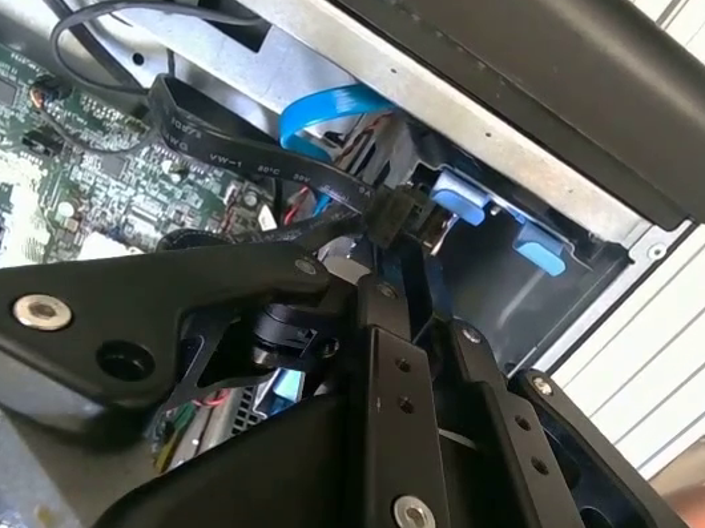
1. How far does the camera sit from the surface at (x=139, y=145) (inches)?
It's 11.3 in away.
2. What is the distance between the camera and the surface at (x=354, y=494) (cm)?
Approximately 6.8 cm.
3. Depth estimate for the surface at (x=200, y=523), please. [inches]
Close to 2.4 in.
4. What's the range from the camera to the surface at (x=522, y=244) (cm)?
Somewhere near 15.4 cm.
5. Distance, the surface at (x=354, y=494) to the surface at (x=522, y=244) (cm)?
Looks like 10.6 cm.
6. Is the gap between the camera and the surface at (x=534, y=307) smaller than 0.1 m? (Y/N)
N.
